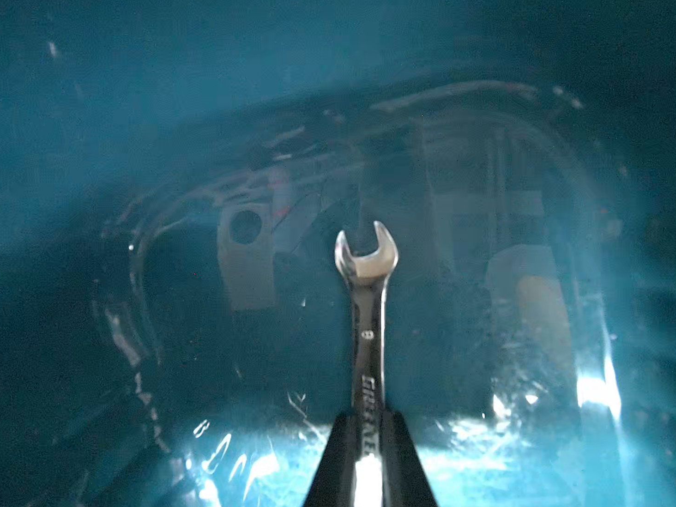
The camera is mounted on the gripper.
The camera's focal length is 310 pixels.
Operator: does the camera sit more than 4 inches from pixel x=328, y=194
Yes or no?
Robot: no
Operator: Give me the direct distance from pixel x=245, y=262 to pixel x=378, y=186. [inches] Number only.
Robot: 1.6
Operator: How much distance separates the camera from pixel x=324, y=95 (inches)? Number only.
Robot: 2.7
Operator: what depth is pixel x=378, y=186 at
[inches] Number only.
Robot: 3.0
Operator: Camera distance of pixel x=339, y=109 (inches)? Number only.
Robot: 2.8
